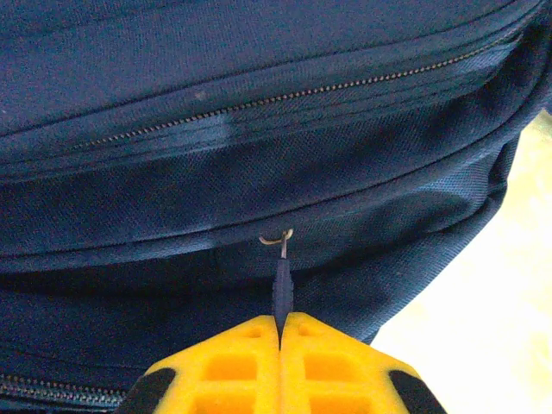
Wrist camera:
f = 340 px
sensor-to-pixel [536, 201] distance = 251 mm.
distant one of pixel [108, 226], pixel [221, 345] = Pixel [108, 226].
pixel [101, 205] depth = 97 mm.
